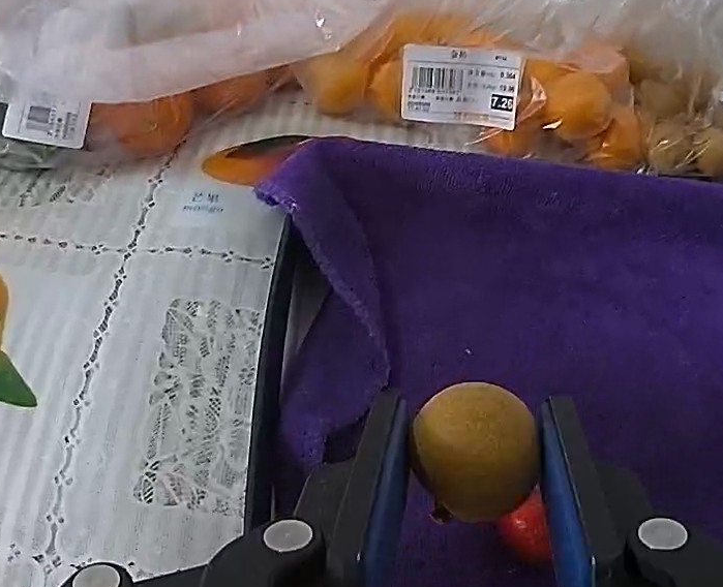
Is it more than 7 cm from the camera to the surface at (8, 516)?
Answer: yes
Could you estimate how far the surface at (86, 49) is from the camera? No need to be exact. Tell me briefly.
Answer: From the lens, the surface at (86, 49) is about 20 cm away.
Can you estimate how far the surface at (86, 49) is from the surface at (118, 580)? No need to be exact. Tell me briefly.
Answer: The distance from the surface at (118, 580) to the surface at (86, 49) is 19 cm.
The surface at (118, 580) is how far from the camera? No need to be exact. Tell me briefly.
Answer: In camera coordinates, the surface at (118, 580) has a depth of 7 cm.
In this picture, how far from the camera is the surface at (301, 406)? No need to be exact. Tell me briefly.
Answer: The surface at (301, 406) is at a depth of 17 cm.
